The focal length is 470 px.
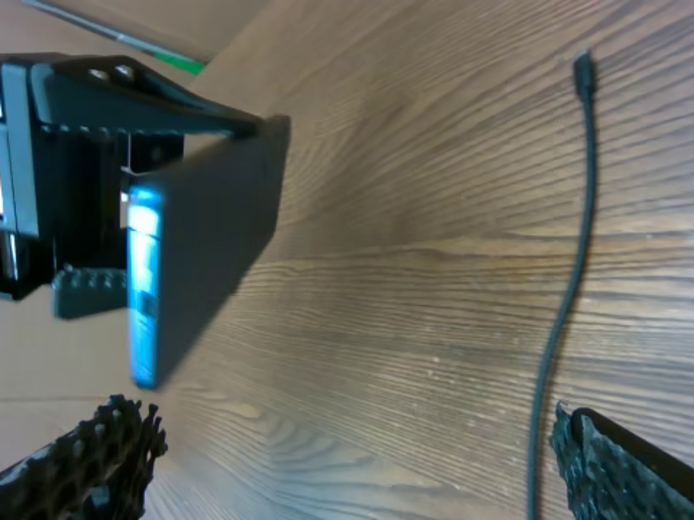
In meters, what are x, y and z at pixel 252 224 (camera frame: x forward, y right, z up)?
(0.218, -0.043, 0.016)

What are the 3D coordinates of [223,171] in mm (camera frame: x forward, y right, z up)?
(169, -44, 32)

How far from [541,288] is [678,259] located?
2.80 inches

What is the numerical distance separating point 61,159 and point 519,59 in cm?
26.8

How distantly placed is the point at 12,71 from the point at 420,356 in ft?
0.901

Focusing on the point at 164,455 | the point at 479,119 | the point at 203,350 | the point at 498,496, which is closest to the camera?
the point at 498,496

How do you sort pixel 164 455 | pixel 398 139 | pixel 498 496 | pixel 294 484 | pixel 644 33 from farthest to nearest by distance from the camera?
1. pixel 164 455
2. pixel 294 484
3. pixel 398 139
4. pixel 498 496
5. pixel 644 33

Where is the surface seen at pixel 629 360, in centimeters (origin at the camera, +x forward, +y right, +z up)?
(22.3, 13.8, -4.9)

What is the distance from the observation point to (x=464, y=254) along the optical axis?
0.315m

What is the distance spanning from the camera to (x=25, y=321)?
2.593 feet

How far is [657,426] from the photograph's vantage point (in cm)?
21.0

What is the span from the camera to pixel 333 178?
458mm

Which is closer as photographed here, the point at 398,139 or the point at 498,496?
the point at 498,496

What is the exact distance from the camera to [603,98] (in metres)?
0.251

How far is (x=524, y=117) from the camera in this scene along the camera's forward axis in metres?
0.291

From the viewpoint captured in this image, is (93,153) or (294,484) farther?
(294,484)

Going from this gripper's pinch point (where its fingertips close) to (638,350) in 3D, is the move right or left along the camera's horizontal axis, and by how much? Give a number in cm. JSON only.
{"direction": "right", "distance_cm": 13.7}

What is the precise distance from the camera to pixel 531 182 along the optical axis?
28.0 centimetres

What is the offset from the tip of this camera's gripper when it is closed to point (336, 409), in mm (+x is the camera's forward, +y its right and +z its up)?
(310, -12, -94)

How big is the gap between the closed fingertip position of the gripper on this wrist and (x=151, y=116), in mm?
149

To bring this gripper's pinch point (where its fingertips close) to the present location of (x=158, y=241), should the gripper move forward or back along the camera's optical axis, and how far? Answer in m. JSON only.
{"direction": "forward", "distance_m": 0.041}

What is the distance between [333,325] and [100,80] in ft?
0.946

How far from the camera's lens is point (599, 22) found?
25.9 centimetres

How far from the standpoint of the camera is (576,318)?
9.73 inches

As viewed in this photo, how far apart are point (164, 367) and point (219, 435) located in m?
0.485

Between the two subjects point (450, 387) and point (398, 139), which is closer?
point (450, 387)

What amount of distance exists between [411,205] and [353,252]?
7.6 cm
